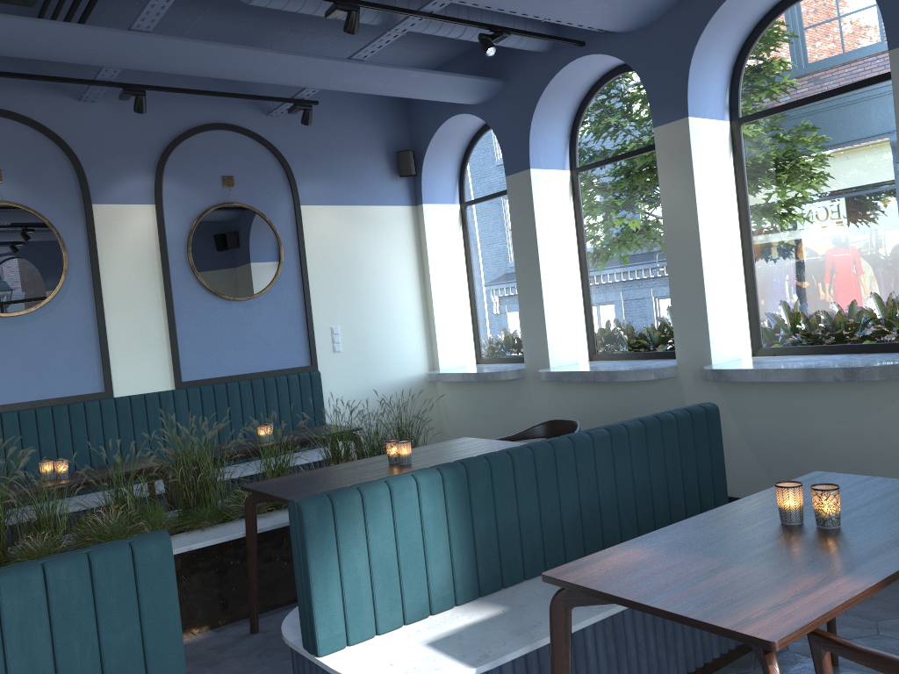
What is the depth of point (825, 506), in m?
2.250
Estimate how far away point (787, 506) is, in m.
2.325
